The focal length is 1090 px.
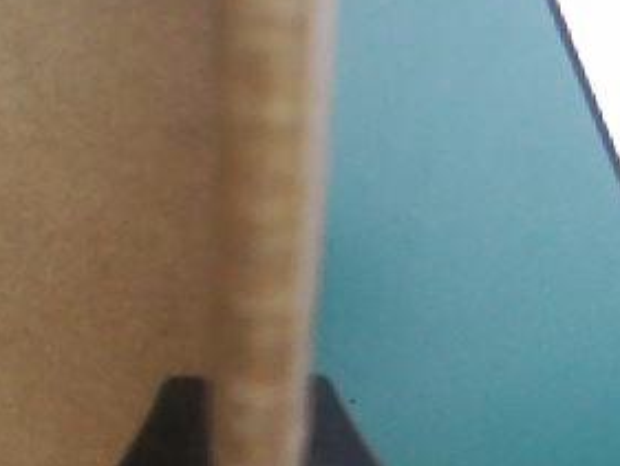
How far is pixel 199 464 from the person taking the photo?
9.8cm

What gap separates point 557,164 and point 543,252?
24 millimetres

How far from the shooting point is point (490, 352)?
0.960 feet

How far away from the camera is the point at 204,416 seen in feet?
0.35

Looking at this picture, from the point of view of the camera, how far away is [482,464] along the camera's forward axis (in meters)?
0.29

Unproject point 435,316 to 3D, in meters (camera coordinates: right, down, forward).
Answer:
(0.033, 0.022, 0.289)

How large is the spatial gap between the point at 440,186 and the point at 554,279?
0.04 metres

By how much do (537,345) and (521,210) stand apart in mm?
36

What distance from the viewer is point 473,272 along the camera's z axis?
290 mm

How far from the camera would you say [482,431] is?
0.29 m

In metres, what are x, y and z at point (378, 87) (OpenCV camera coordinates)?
(0.017, -0.037, 0.279)

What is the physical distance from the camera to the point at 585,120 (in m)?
0.29

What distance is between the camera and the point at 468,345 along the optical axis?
0.29 meters

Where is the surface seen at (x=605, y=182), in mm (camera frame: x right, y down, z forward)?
(78, -14, 296)

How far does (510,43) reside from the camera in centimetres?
28.4
